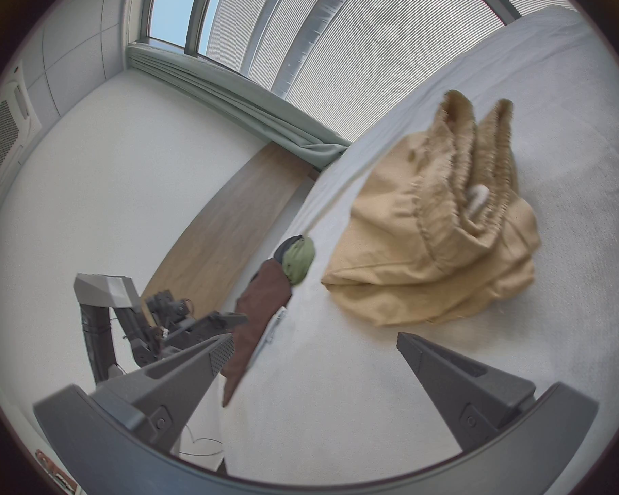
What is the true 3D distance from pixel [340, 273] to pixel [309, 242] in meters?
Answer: 0.296
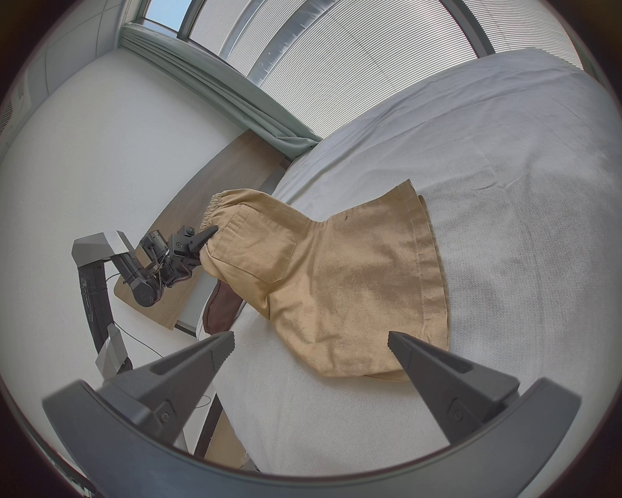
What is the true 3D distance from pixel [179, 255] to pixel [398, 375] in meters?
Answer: 0.363
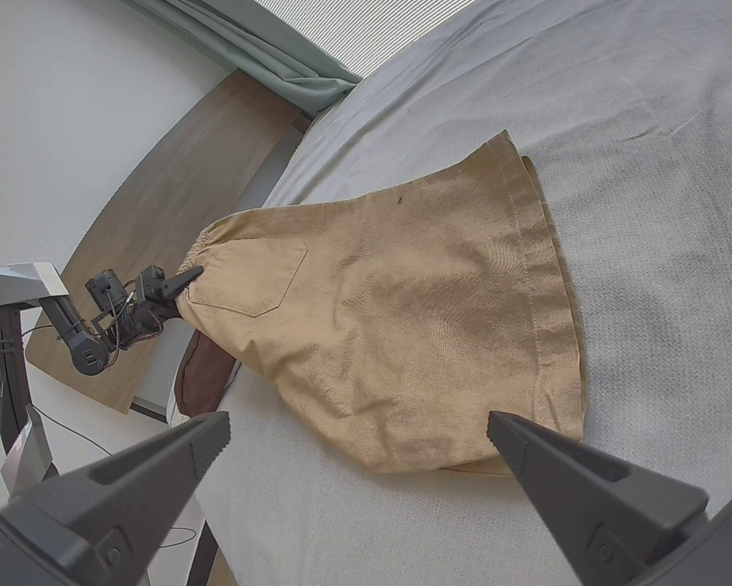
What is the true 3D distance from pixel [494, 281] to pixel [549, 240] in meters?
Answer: 0.045
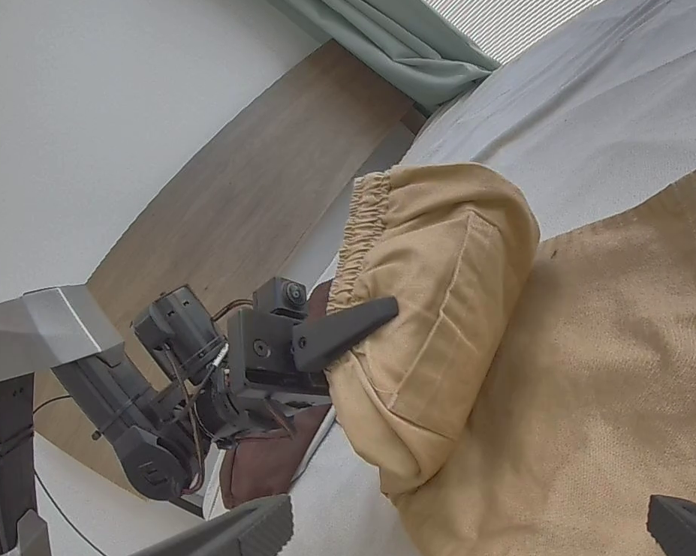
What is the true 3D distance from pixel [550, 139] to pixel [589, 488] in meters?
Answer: 0.441
